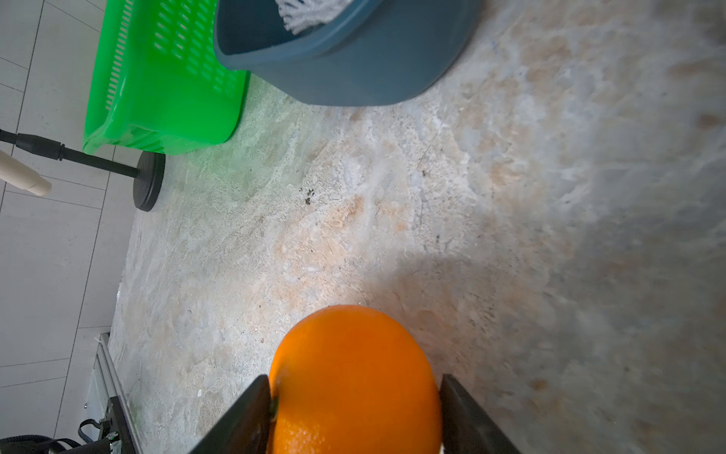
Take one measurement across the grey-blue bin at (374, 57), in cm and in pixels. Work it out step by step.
Actual size: about 13.8 cm
Opposite edges: (216, 53), (459, 53)
Apparent size = 459 - 216 = 243 px
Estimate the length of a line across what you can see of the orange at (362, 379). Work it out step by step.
Actual size: about 5.5 cm
Opposite edges: (269, 379), (434, 379)
Apparent size = 434 - 269 = 165 px
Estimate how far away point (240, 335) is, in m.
0.225
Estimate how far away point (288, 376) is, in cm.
8.1
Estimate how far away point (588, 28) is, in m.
0.098
